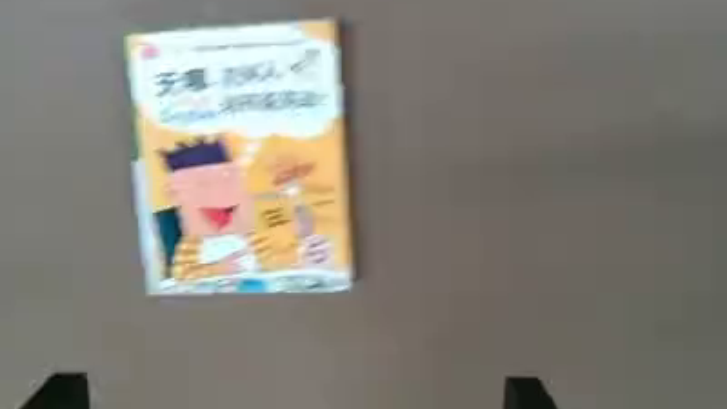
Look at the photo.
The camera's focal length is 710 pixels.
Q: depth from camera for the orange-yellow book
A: 60.7 cm.
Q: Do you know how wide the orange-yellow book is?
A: 18.7 cm.
